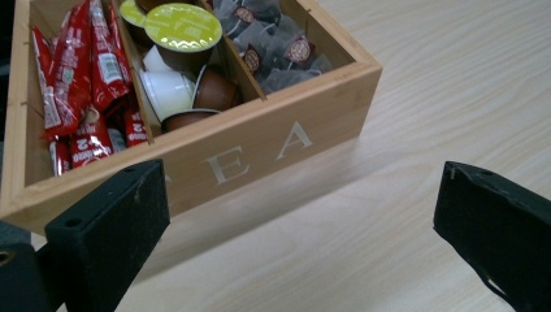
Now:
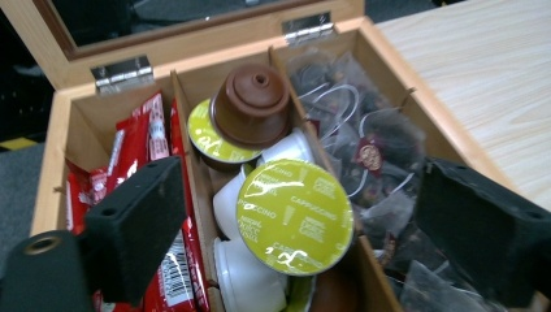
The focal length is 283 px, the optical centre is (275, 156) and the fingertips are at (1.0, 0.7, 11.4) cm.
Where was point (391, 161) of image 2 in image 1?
[262, 20]
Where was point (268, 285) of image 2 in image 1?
[175, 86]
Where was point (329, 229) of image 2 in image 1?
[204, 33]
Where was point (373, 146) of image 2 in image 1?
[247, 9]
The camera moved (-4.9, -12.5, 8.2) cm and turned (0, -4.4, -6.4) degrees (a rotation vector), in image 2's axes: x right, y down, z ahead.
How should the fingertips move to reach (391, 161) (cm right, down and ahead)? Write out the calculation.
In image 1: (262, 20)
Lens distortion: small
With the camera's turn undone = (262, 20) rotated by (0, 4.4, 6.4) degrees = (299, 20)
Disparity in y = 20 - 161 = -141 px
Pixels from centre = 20 - 156 = -136 px
Depth = (focal length * move down - pixels from centre * move ahead) / disparity = (283 * (-12.5) - (-136) * 8.2) / (-141) = (-3537.5 - (-1115.2)) / (-141) = -2422.3 / (-141) = 17.2 cm
Right of the camera = (x - centre x) * depth / focal length = (391 - 275) * 17.2 / 283 = 7.1 cm
Down from the camera = (y - centre y) * depth / focal length = (161 - 156) * 17.2 / 283 = 0.3 cm
Offset = (right, down, depth) - fingertips = (7.1, 0.3, 17.2) - (1.0, 0.7, 11.4) = (6.1, -0.4, 5.8) cm
Between the fingers? no
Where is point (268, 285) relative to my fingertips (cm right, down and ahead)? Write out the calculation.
In image 1: (175, 86)
Lens distortion: small
With the camera's turn undone = (175, 86) rotated by (0, 4.4, 6.4) degrees = (207, 78)
Disparity in y = 78 - 285 = -207 px
Pixels from centre = 78 - 156 = -78 px
Depth = (focal length * move down - pixels from centre * move ahead) / disparity = (283 * (-12.5) - (-78) * 8.2) / (-207) = (-3537.5 - (-639.6)) / (-207) = -2897.9 / (-207) = 14.0 cm
Right of the camera = (x - centre x) * depth / focal length = (268 - 275) * 14.0 / 283 = -0.3 cm
Down from the camera = (y - centre y) * depth / focal length = (285 - 156) * 14.0 / 283 = 6.4 cm
Offset = (right, down, depth) - fingertips = (-0.3, 6.4, 14.0) - (1.0, 0.7, 11.4) = (-1.3, 5.7, 2.6) cm
Between the fingers? no
